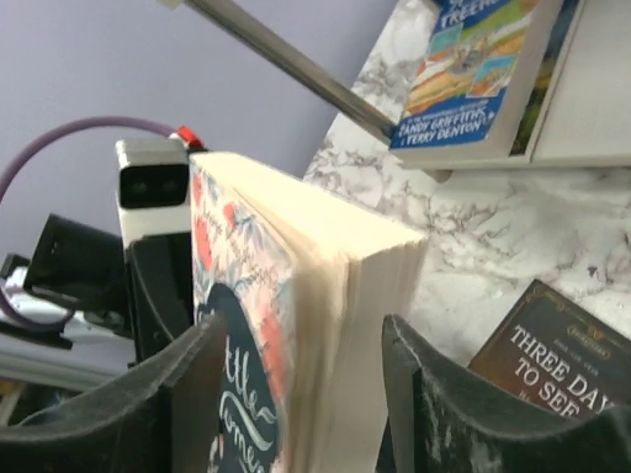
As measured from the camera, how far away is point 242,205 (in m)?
0.177

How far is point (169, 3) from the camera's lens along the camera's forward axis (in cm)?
37.9

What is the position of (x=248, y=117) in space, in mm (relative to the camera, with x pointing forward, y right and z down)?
(797, -109, -192)

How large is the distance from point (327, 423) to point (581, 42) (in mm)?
400

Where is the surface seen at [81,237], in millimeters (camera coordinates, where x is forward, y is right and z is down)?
(355, -170, 1)

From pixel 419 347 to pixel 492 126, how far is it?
1.074ft

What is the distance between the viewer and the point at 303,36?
31.28 inches

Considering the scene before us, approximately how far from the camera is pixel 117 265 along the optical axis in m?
0.366

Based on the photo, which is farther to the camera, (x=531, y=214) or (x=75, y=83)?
(x=75, y=83)

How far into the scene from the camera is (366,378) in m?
0.155

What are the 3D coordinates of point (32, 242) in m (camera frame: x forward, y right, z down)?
(0.712, -0.414, 0.009)

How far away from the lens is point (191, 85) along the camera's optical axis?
74.4 cm

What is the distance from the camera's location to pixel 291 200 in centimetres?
18.2

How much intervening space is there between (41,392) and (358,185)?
2.301 meters

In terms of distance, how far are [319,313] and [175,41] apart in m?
0.679

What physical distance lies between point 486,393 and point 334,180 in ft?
2.208

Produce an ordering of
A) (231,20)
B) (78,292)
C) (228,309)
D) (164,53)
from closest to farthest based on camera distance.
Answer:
(228,309)
(78,292)
(231,20)
(164,53)

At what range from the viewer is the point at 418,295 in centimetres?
52.8

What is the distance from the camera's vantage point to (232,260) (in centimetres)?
18.8

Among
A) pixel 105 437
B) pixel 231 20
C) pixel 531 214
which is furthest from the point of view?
pixel 531 214

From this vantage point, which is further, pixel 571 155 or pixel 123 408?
pixel 571 155

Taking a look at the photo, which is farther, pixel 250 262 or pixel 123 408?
pixel 250 262

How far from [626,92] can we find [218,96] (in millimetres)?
571
